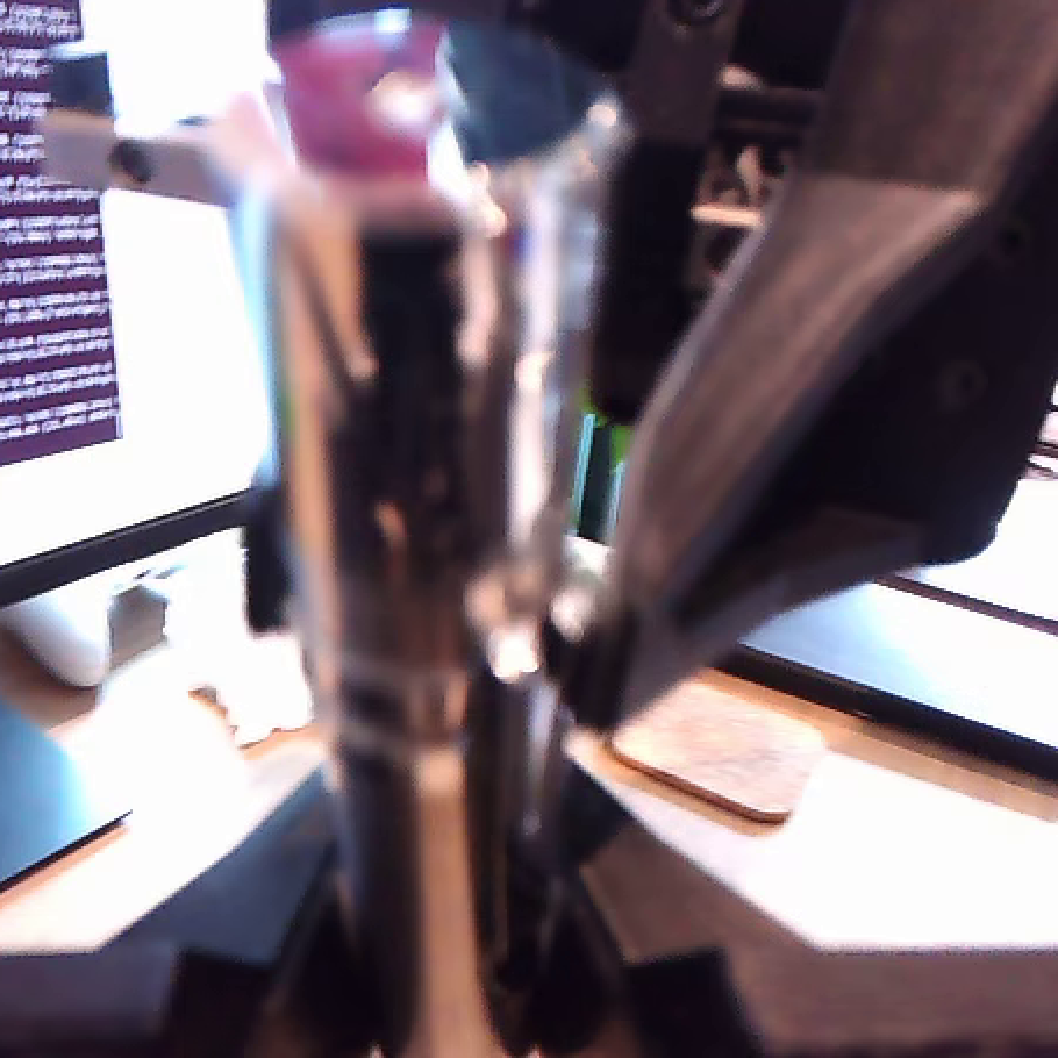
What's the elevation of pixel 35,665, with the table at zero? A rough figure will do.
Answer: Roughly 0 cm
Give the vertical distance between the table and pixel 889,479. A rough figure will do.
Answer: Roughly 30 cm
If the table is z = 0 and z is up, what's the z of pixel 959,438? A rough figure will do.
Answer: Roughly 31 cm
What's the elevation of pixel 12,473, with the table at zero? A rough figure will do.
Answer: Roughly 17 cm
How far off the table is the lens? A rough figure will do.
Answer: Roughly 34 cm
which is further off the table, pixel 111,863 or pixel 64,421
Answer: Pixel 64,421
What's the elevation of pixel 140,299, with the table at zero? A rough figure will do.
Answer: Roughly 23 cm
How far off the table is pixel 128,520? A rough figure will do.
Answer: Roughly 13 cm
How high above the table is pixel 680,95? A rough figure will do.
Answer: Roughly 34 cm
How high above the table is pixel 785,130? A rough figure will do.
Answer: Roughly 34 cm
